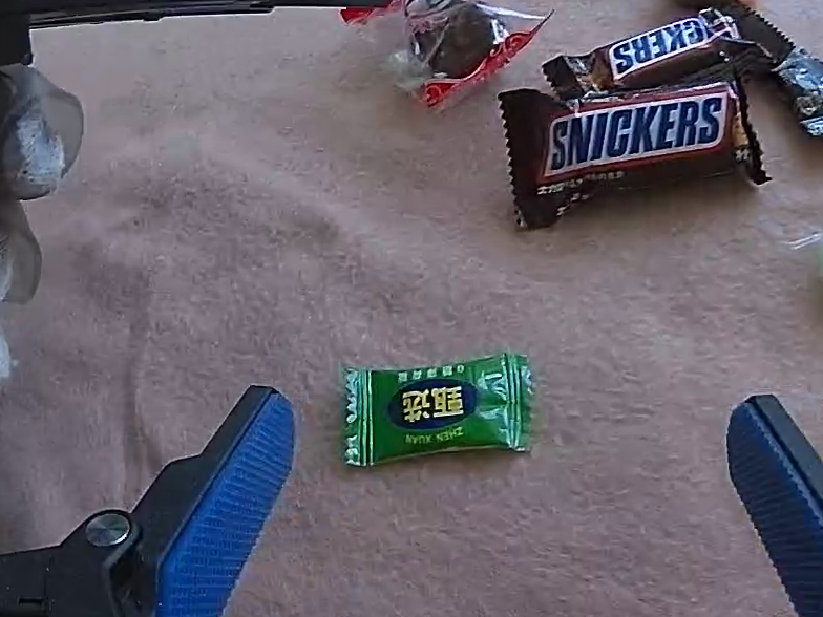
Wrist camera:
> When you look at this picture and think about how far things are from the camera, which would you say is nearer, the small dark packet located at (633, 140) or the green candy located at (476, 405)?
The green candy
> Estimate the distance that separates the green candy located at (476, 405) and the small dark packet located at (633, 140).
8.4 centimeters
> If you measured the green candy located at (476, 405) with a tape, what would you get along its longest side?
4.7 centimeters
